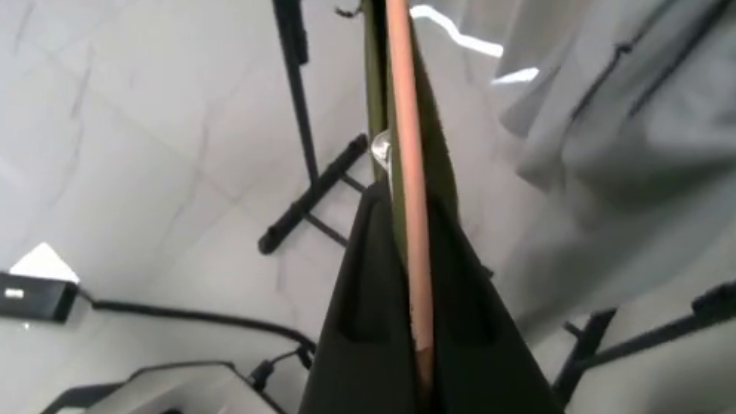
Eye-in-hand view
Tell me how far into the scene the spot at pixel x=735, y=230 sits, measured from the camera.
Somewhere near 118.2 cm.
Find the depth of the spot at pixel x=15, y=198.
I'd estimate 119.2 cm.
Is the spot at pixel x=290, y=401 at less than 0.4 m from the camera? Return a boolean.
False
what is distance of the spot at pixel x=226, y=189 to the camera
Roughly 122.7 cm from the viewpoint.
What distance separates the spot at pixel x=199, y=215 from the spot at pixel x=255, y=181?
Roughly 16.5 cm in a straight line.
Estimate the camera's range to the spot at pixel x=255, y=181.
Its depth is about 123.9 cm.
